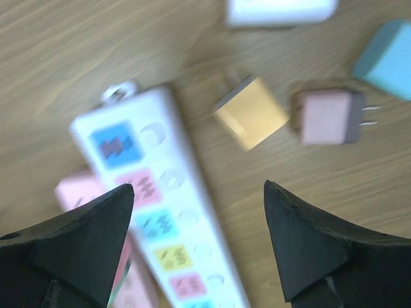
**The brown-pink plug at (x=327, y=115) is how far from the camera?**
Around 191 mm

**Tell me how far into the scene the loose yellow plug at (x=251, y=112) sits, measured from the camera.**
Around 192 mm

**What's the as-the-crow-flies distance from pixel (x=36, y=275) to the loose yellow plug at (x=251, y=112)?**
Around 163 mm

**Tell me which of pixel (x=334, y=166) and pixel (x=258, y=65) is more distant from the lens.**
Pixel (x=334, y=166)

